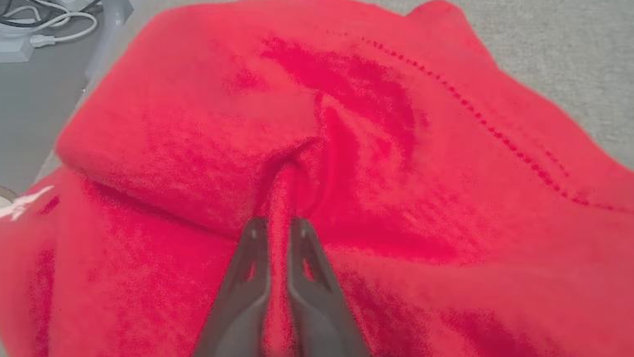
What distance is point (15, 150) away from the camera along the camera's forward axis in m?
0.645

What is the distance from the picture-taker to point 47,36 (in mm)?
764

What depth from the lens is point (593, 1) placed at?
9.12 inches

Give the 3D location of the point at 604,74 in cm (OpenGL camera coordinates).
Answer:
(13.5, 4.9, -20.0)

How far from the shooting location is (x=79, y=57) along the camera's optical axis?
0.736 meters

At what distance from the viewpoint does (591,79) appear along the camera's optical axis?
198mm

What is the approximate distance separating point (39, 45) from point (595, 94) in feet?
2.948

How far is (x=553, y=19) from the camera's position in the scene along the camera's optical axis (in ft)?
0.736

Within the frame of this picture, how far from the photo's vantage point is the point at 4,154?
64.2 centimetres

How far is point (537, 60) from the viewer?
8.16 inches

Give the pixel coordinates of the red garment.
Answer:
[386,157]

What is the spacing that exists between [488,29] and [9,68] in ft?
2.832

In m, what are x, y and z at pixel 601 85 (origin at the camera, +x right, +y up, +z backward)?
(0.131, 0.043, -0.196)
